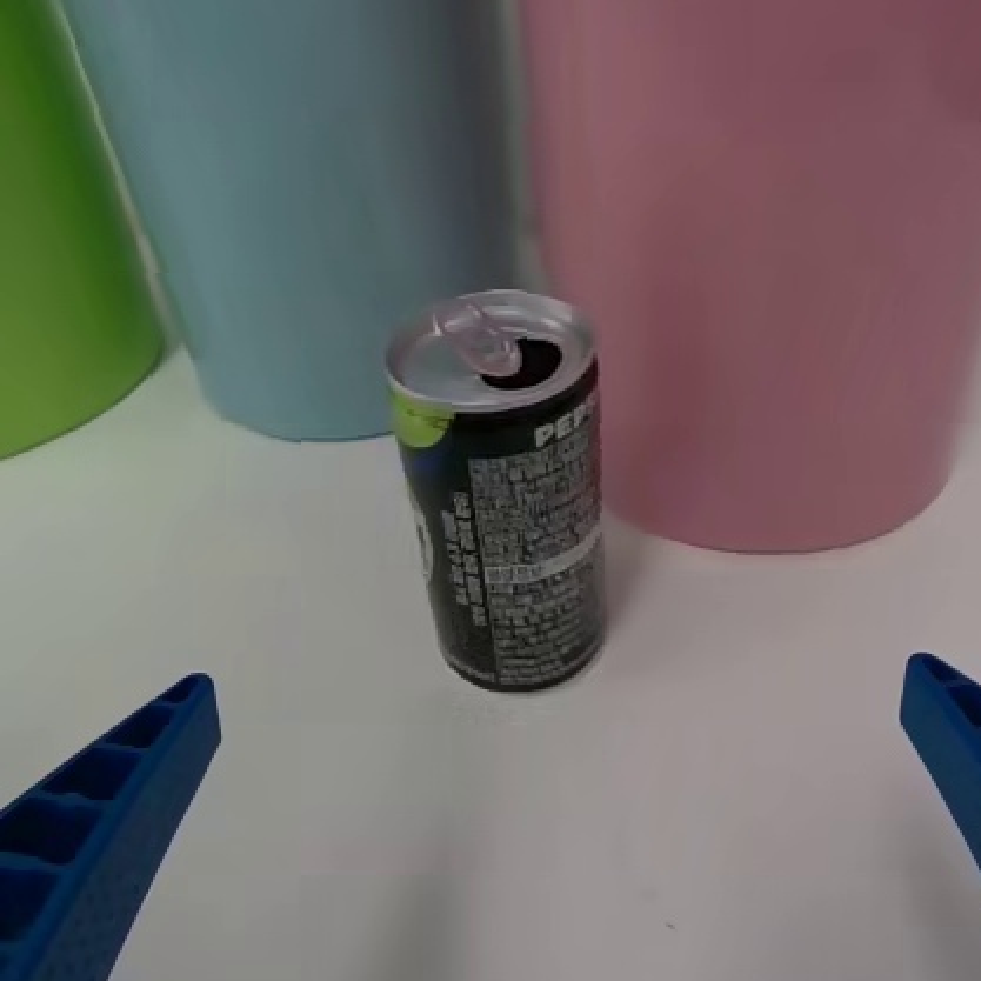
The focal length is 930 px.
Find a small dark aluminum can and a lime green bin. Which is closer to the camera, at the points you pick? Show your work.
Small dark aluminum can: at (504, 495), depth ≈ 22.0 cm
Lime green bin: at (59, 238), depth ≈ 36.2 cm
Comparison: 22.0 < 36.2
Answer: small dark aluminum can
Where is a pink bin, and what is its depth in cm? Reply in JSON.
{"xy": [798, 118], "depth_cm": 22.1}
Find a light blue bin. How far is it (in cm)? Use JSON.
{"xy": [297, 69], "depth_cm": 28.8}
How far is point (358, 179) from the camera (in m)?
0.315
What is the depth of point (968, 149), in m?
0.234
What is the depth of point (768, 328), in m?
0.258
